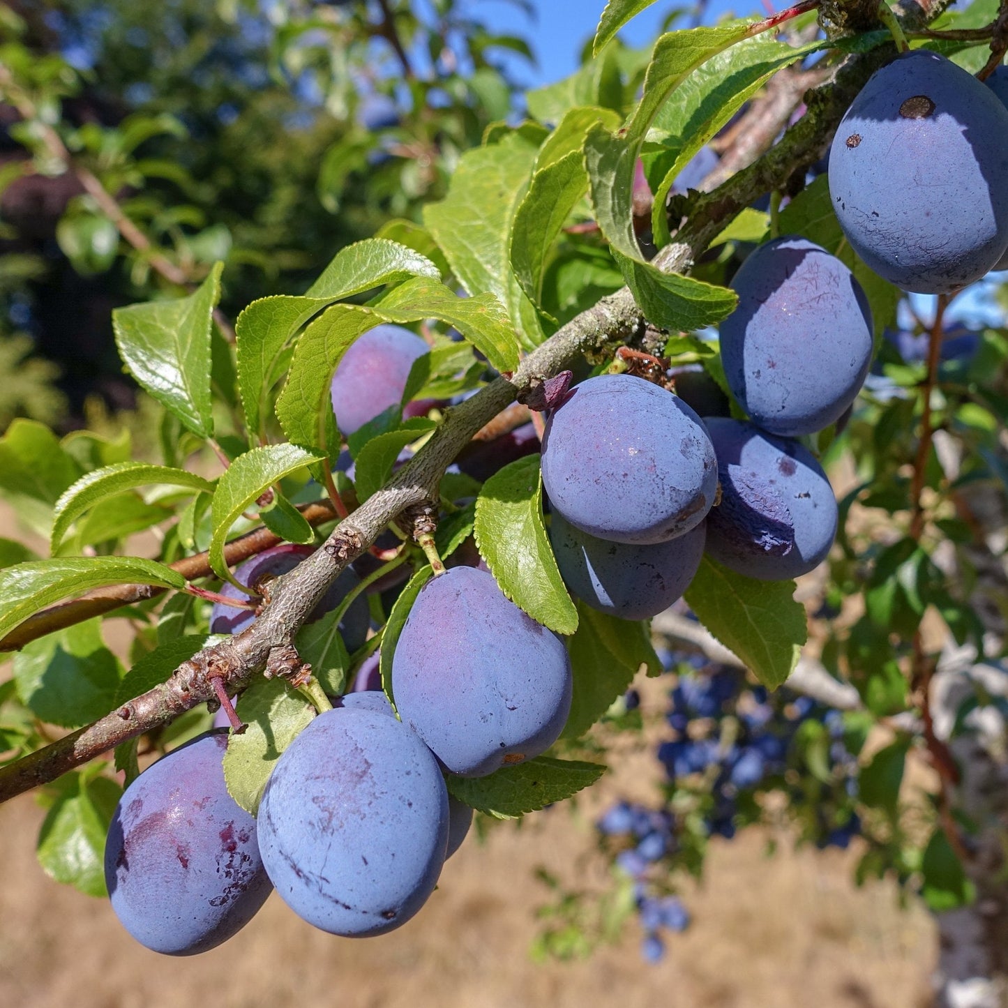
In the depth comparison of the dark purple plum at [355, 822] and the plum stem at [220, 598], the closer one is the dark purple plum.
Relative to the camera, the plum with brown spot at [183, 853] sits at a depth of 8.9 inches.
The distance from the green leaf at [621, 176] to the dark purple plum at [355, 822] is 5.0 inches.
The green leaf at [621, 176] has a depth from the camera of 8.7 inches.
In this photo, of the surface at [747, 602] and the surface at [425, 618], the more distant one is the surface at [747, 602].
The photo places the surface at [745, 503] at a depth of 9.6 inches.
The photo places the surface at [763, 504] at a depth of 9.6 inches.
